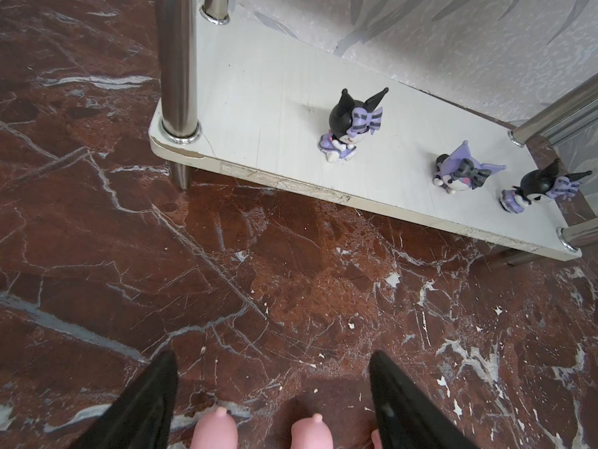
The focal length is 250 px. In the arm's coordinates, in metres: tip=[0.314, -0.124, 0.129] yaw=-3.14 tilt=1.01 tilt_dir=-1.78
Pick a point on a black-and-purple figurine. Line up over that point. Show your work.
Black-and-purple figurine: pixel (543, 186)
Where the gripper would land: (223, 372)
Error right in the image ~ 0.290 m
Error up in the image ~ 0.152 m
Image right, in the arm's axes = (cos(yaw), sin(yaw)) = (cos(-3.14), sin(-3.14)) = (-1.000, -0.002)
Image up, in the arm's axes = (-sin(yaw), cos(yaw)) = (0.002, -1.000)
Move = error right * image right + error up * image up = 0.290 * (-1.000, -0.002) + 0.152 * (0.002, -1.000) = (-0.290, -0.153) m
Goal = tip + move = (0.314, -0.124) + (-0.290, -0.153) = (0.024, -0.277) m
Length of the move = sqrt((-0.290)**2 + (-0.153)**2) = 0.328 m
Lined up already (within 0.02 m)? 0.328 >= 0.02, so no
